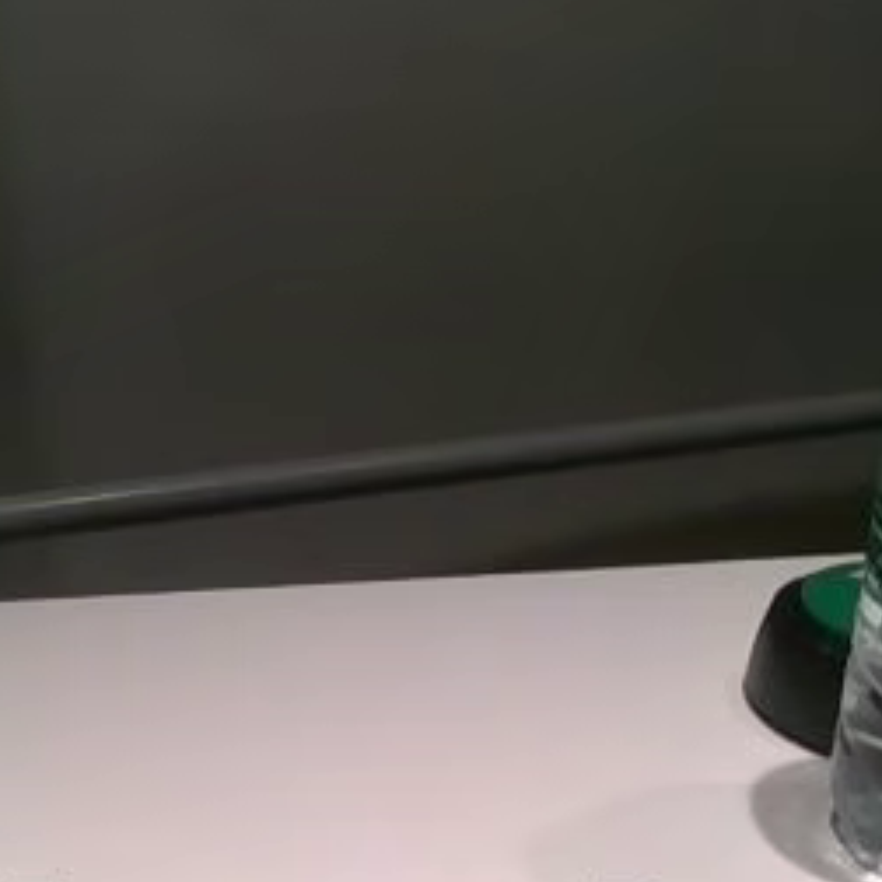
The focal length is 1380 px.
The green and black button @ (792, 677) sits 15 in from the camera.
